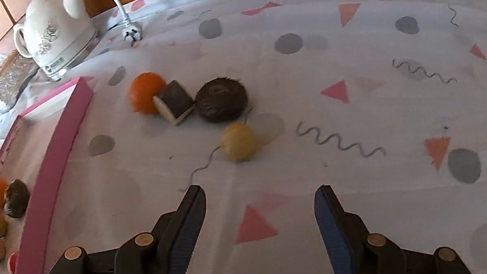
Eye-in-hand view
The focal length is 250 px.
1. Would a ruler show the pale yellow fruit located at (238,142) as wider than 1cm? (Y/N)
Y.
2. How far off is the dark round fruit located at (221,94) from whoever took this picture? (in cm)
19.4cm.
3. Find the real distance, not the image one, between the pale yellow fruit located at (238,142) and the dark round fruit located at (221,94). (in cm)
4.8cm.
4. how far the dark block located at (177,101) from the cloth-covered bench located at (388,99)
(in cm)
16.9cm.
